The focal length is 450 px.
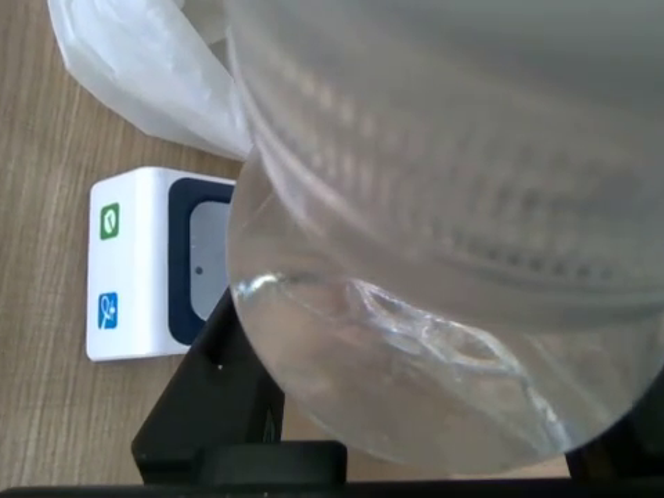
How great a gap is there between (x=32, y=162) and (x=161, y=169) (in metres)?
0.070

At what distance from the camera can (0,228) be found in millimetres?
228

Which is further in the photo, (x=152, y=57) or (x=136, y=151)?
(x=136, y=151)

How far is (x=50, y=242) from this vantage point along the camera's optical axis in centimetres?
24.2

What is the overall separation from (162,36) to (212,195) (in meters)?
0.079

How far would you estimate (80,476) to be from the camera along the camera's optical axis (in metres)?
0.236

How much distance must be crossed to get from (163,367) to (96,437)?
48 millimetres

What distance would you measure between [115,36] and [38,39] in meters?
0.071

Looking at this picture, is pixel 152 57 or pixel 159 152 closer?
pixel 152 57

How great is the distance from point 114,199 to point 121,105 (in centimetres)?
5.5

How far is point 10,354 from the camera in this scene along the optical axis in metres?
0.223

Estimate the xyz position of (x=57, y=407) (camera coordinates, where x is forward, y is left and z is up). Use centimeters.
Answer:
(23.4, 13.6, -7.9)

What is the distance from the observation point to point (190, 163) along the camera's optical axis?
0.303 m

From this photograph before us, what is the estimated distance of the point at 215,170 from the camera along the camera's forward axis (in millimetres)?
313

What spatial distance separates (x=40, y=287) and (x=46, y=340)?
2.7cm

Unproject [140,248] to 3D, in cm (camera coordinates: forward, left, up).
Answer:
(22.4, 9.1, 0.0)

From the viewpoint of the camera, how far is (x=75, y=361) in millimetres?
242

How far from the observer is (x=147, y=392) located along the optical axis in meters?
0.267

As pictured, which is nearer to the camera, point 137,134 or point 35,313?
point 35,313

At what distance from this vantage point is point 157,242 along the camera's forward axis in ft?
0.733

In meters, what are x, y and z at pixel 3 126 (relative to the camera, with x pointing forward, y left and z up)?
(0.235, 0.163, 0.061)
